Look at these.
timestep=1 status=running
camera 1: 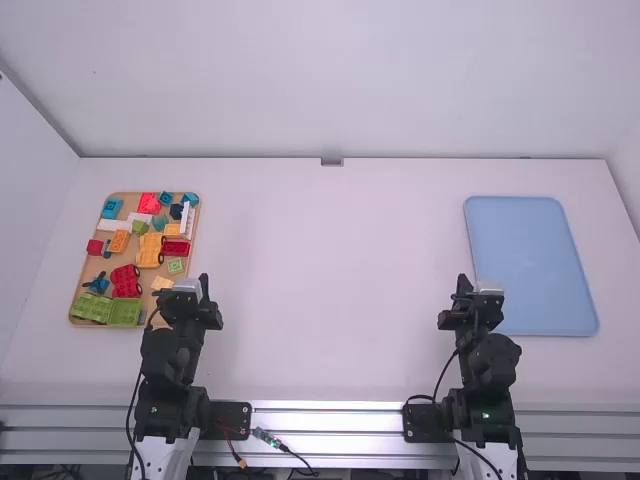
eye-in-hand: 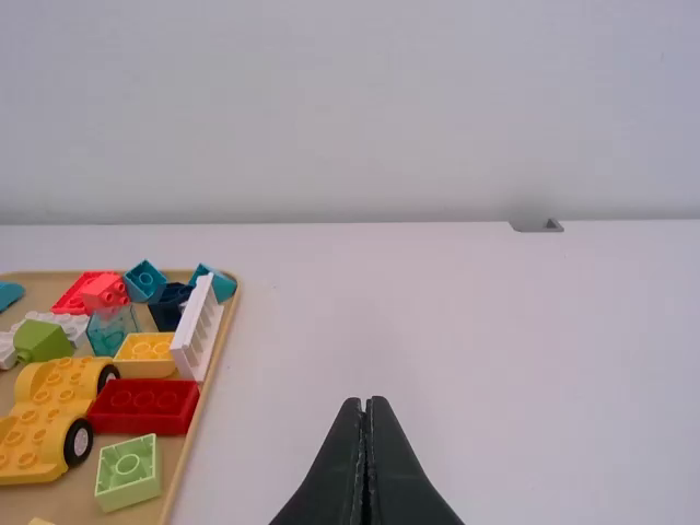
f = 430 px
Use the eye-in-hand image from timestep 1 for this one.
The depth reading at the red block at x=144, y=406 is 11.3 inches.
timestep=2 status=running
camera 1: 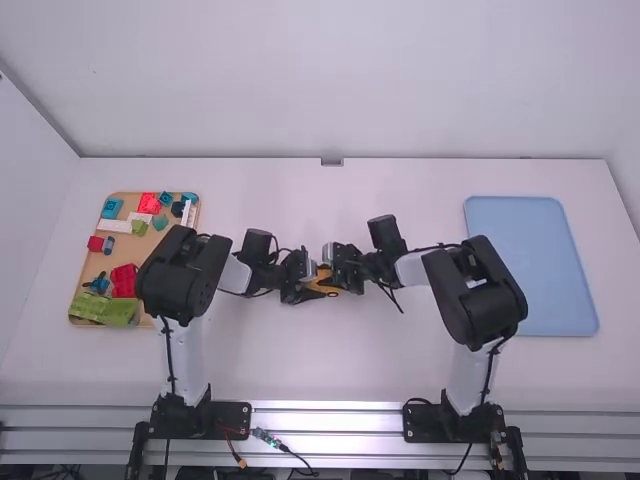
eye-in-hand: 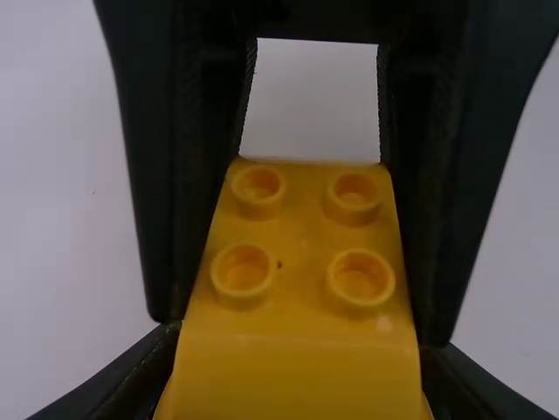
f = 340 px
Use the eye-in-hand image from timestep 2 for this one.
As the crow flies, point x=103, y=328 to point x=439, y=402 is 3.8 inches.
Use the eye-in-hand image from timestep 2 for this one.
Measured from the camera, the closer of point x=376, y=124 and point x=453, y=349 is point x=453, y=349.
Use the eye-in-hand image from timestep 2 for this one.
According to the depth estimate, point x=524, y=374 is 3.9 inches from the camera.
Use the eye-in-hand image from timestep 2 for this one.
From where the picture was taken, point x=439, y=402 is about 2.3 inches away.
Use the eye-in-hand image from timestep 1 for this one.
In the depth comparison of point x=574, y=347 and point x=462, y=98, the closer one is point x=574, y=347.
